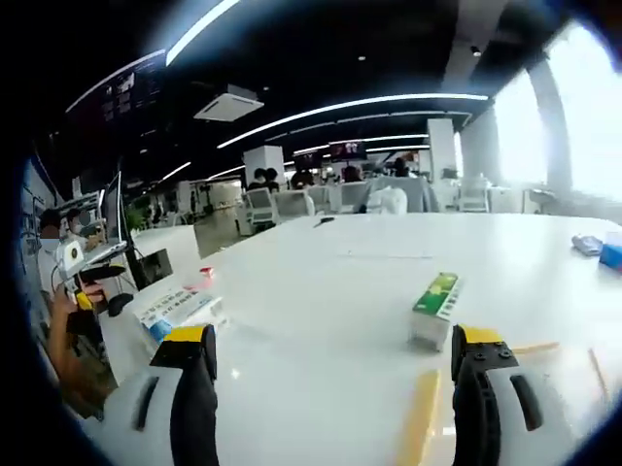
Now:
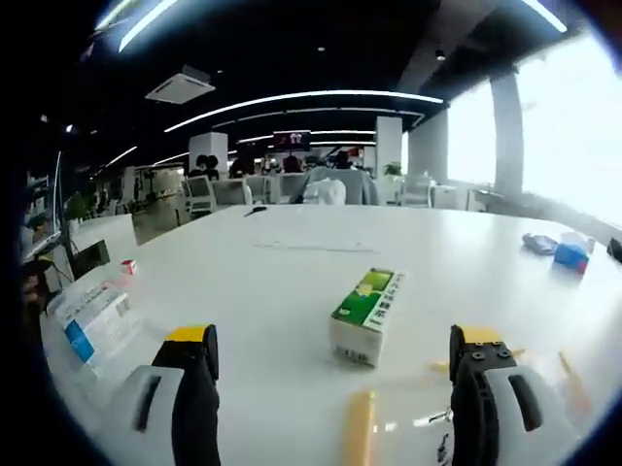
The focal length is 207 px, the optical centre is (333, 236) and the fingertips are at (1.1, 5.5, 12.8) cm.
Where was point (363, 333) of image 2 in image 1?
[436, 322]
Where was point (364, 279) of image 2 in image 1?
[435, 281]
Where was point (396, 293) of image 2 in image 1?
[459, 293]
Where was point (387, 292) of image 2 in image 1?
[453, 291]
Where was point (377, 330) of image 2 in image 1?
[447, 319]
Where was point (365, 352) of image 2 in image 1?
[436, 339]
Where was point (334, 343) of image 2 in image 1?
[411, 332]
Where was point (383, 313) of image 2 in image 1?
[451, 307]
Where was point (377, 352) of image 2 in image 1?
[444, 339]
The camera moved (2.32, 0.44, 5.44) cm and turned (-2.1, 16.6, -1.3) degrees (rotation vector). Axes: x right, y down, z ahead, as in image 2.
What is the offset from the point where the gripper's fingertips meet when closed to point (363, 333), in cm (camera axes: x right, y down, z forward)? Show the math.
Same point in image 1: (436, 322)
Lens distortion: too large to triangulate
Depth ≈ 16.6 cm
Right of the camera ≈ 2.7 cm
Down from the camera ≈ 8.5 cm
Offset = (right, down, depth) - fingertips = (2.7, 8.5, 16.6) - (1.1, 5.5, 12.8) = (1.6, 3.0, 3.8) cm
Would the fingertips close on that exact spot? no
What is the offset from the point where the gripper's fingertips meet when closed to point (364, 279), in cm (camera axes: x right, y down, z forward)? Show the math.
Same point in image 1: (435, 281)
Lens distortion: small
With the camera's turn undone = (435, 281) rotated by (2.1, -16.6, 1.3) degrees = (367, 271)
Parallax in y = 271 - 279 = -8 px, too small to triangulate
Depth ≈ 24.0 cm
Right of the camera = (x - centre x) · depth / focal length = (364 - 333) · 24.0 / 207 = 3.6 cm
Down from the camera = (y - centre y) · depth / focal length = (279 - 236) · 24.0 / 207 = 5.0 cm
Offset = (right, down, depth) - fingertips = (3.6, 5.0, 24.0) - (1.1, 5.5, 12.8) = (2.5, -0.5, 11.2) cm
Would the fingertips close on that exact spot? no
